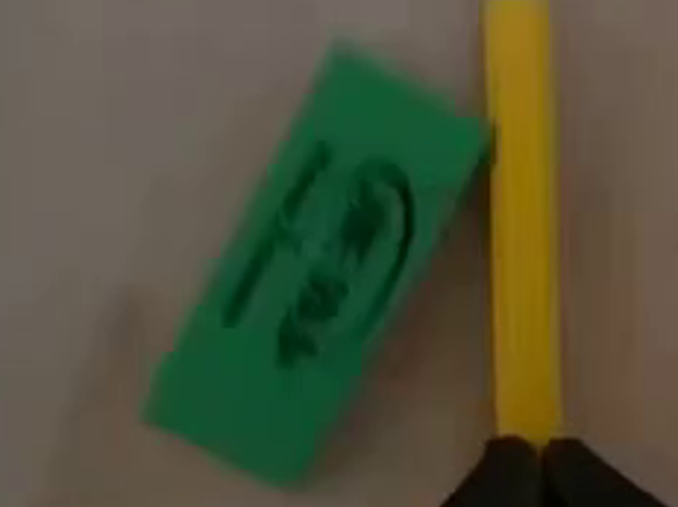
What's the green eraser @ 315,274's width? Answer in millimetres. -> 20 millimetres
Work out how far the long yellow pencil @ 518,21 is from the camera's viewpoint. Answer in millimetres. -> 107 millimetres
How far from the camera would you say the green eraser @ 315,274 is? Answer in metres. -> 0.108 metres
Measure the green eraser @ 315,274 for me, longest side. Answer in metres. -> 0.048 metres
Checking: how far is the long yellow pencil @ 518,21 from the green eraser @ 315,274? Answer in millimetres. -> 37 millimetres
